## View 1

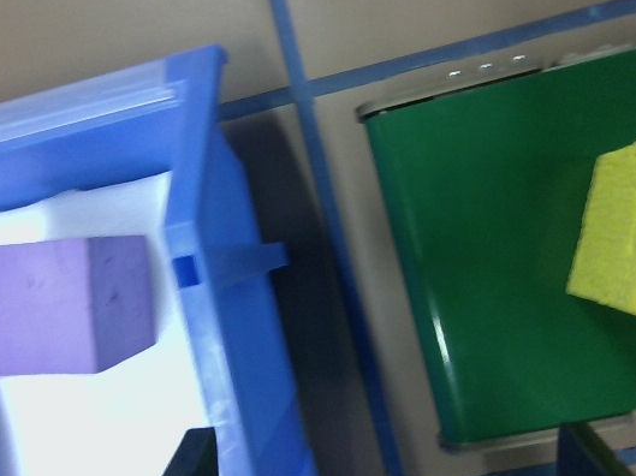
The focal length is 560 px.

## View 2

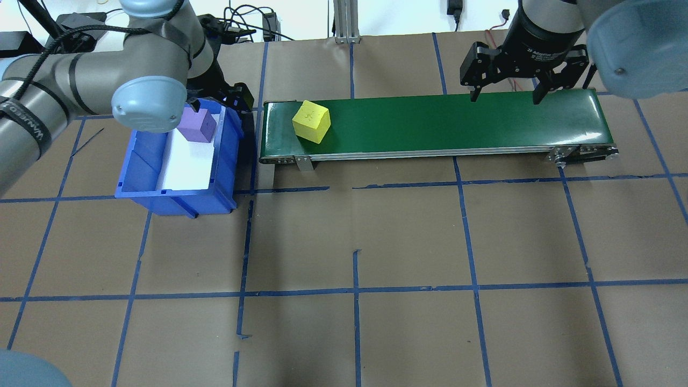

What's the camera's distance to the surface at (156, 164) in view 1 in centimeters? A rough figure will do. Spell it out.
Twenty-nine centimetres
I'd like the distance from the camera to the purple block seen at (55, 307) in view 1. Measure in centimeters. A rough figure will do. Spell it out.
Twenty-four centimetres
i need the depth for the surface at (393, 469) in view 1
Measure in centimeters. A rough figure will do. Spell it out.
Thirty-one centimetres
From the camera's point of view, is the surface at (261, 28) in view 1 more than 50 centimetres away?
No
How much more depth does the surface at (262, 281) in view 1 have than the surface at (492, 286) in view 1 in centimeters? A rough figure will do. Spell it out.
Four centimetres
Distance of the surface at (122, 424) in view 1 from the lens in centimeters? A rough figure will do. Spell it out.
Thirty centimetres
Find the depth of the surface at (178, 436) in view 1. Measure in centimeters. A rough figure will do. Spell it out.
Thirty centimetres
